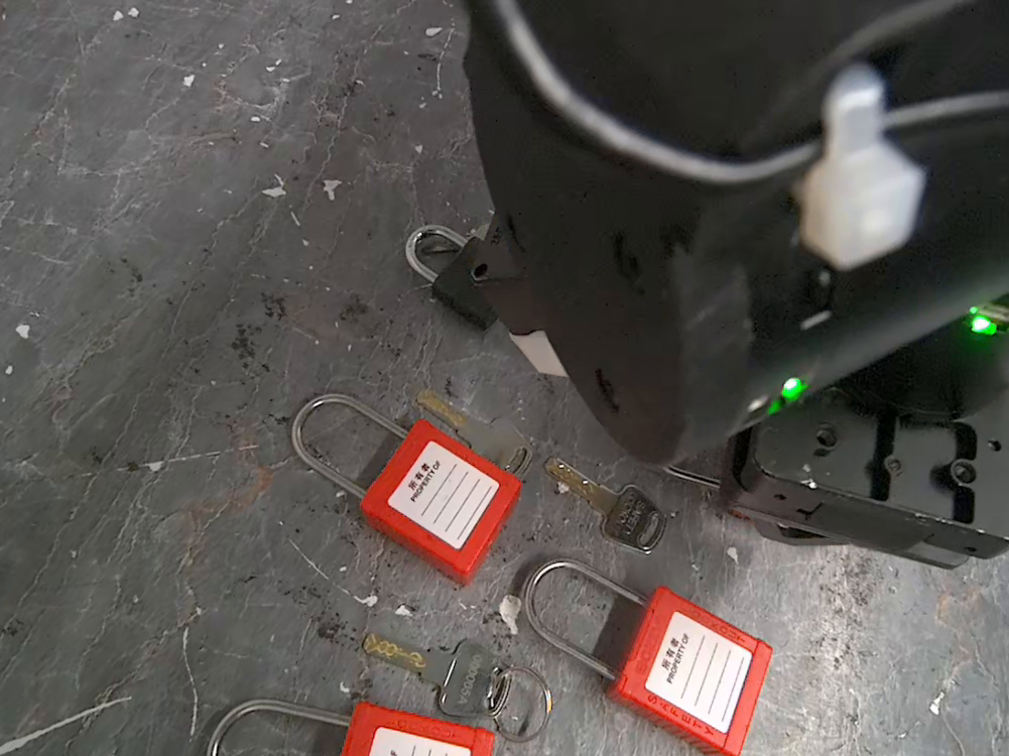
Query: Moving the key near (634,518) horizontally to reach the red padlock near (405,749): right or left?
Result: left
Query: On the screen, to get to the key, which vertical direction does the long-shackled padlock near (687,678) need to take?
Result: up
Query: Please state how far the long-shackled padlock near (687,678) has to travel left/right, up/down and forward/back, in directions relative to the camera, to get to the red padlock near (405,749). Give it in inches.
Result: left: 3.6; down: 0.6; back: 0.8
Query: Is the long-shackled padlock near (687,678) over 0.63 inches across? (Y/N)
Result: Y
